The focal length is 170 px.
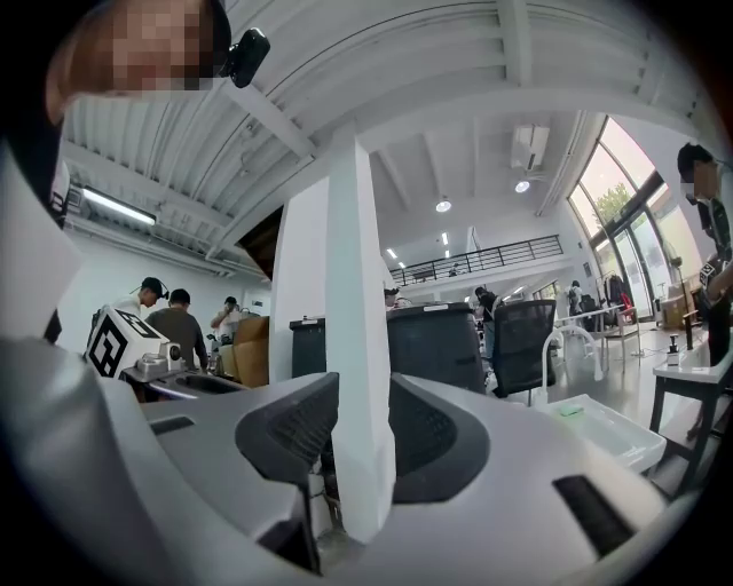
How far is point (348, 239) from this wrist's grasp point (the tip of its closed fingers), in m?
0.766

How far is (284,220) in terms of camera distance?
5.192 ft

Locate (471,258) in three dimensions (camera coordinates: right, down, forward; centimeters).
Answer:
(377.4, -115.9, 568.6)

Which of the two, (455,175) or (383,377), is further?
(455,175)

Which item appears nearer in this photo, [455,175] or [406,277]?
[455,175]

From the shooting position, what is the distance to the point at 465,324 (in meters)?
0.873

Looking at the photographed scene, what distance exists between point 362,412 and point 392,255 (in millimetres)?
6869

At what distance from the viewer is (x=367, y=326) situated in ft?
2.220

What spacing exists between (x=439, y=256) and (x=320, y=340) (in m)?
6.708

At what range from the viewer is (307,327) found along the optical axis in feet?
3.729

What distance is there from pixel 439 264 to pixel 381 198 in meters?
3.281

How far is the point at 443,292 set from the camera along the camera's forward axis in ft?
19.209

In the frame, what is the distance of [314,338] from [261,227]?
193.6 cm

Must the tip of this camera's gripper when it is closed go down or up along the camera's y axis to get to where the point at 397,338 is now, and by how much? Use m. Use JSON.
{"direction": "down", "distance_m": 0.206}

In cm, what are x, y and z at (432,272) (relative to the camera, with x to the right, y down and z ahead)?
(251.7, -65.8, 644.9)

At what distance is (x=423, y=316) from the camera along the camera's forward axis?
2.897ft

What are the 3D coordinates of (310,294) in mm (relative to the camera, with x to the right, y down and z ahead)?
(-564, 48, 1678)

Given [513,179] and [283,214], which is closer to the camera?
[283,214]

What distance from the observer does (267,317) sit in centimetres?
135.5

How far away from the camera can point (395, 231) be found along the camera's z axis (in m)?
6.529

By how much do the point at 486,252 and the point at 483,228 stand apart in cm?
90.9

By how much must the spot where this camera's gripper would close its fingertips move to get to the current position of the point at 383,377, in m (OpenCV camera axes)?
(0.077, 0.337, 0.616)

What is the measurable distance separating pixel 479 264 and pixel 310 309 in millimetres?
6012

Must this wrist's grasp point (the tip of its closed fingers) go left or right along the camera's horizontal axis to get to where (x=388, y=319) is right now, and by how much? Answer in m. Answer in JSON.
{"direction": "right", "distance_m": 0.124}

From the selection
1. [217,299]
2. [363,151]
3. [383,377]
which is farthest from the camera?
[217,299]

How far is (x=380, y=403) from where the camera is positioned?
2.159ft

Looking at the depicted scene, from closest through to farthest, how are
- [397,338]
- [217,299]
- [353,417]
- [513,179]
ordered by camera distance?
1. [353,417]
2. [397,338]
3. [217,299]
4. [513,179]
